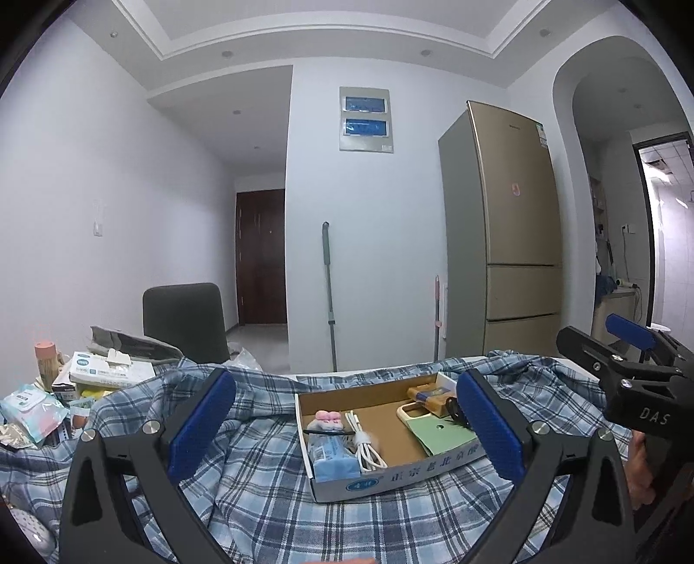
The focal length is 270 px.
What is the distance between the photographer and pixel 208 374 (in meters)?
0.323

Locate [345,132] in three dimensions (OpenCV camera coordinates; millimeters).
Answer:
(-10, -978, 1417)

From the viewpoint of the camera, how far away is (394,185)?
4.828 feet

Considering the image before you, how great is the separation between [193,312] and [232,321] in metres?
3.134

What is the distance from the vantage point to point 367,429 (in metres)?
0.333

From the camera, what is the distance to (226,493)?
19.3cm

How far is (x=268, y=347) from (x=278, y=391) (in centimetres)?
289.1

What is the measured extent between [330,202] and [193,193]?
6.613 feet

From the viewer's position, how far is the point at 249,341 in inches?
130.64

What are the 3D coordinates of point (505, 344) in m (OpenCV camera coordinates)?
(0.751, 0.244, 1.081)

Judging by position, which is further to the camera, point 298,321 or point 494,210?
point 298,321

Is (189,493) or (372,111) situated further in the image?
(372,111)

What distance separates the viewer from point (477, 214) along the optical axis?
43.34 inches

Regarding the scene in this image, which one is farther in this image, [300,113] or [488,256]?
[300,113]

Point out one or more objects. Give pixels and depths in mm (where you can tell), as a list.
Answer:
- pink cup (45, 354)
- green phone case (436, 434): 280 mm
- blue packet (331, 454): 209 mm
- dark chair (187, 323): 924 mm
- white cable (364, 442)
- blue plaid cloth (260, 498): 198 mm

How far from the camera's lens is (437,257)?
4.996ft

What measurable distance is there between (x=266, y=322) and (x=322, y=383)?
385.4cm

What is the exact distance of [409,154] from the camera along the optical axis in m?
1.454
